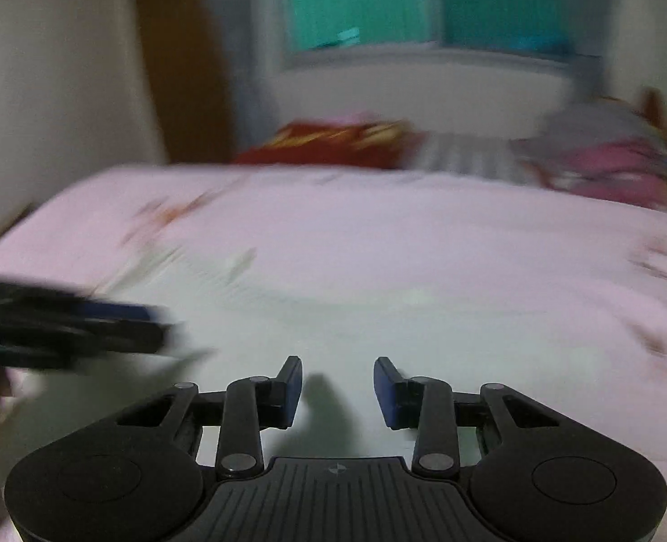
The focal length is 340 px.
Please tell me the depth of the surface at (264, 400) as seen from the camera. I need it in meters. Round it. It's roughly 0.09 m from the lens.
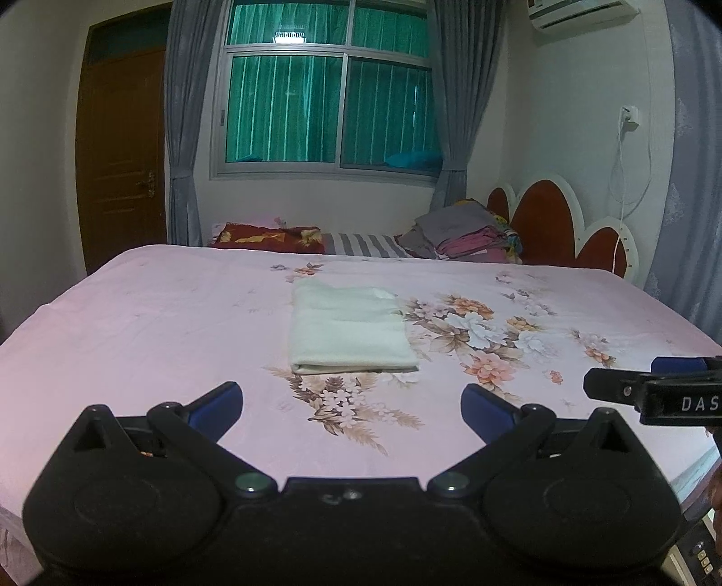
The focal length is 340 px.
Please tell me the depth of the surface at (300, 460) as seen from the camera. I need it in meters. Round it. It's roughly 0.31 m from the lens.
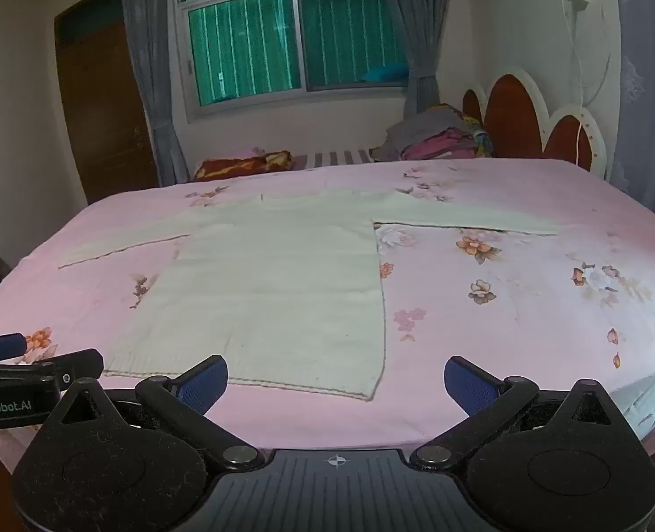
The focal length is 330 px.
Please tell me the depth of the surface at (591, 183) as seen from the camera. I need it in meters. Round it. It's roughly 0.72 m from the lens.
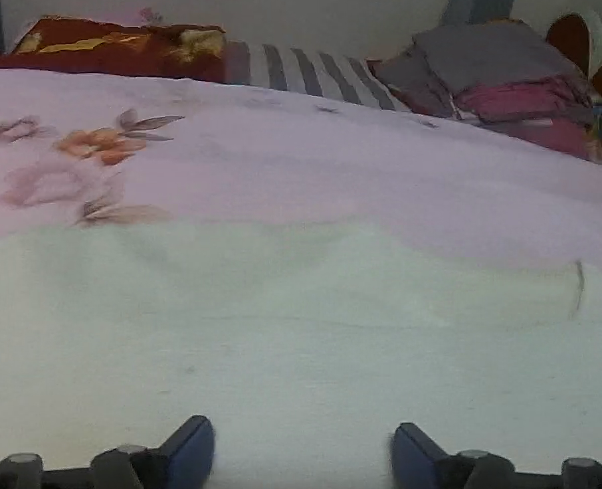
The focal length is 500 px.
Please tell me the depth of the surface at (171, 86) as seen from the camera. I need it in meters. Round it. It's roughly 0.40 m from the lens.
